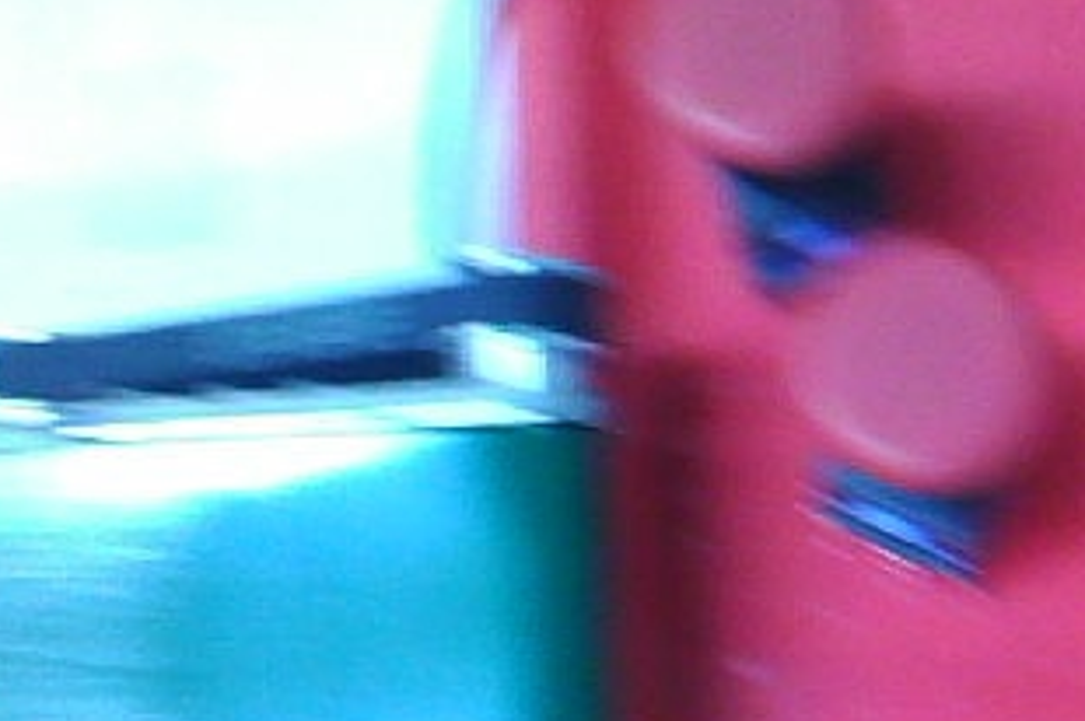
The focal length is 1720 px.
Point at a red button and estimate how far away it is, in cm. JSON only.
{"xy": [922, 362], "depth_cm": 25.3}
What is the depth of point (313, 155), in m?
0.357
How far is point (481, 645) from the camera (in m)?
0.256
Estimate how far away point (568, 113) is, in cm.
32.2
